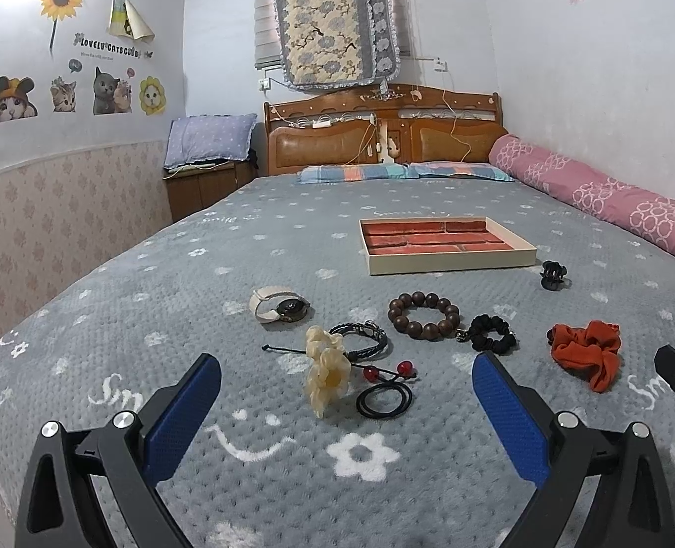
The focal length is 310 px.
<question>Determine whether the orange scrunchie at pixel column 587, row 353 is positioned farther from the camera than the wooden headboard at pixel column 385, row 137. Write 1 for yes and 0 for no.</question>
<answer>0</answer>
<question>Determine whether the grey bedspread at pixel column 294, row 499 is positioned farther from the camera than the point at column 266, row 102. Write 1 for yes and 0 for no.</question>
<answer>0</answer>
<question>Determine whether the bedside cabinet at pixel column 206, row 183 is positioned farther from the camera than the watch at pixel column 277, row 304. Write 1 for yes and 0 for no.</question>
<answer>1</answer>
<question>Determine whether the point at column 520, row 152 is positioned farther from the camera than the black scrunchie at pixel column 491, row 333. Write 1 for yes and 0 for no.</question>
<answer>1</answer>
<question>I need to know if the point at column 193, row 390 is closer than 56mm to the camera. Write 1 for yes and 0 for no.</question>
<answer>0</answer>
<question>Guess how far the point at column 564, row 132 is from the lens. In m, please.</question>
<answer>1.176m</answer>
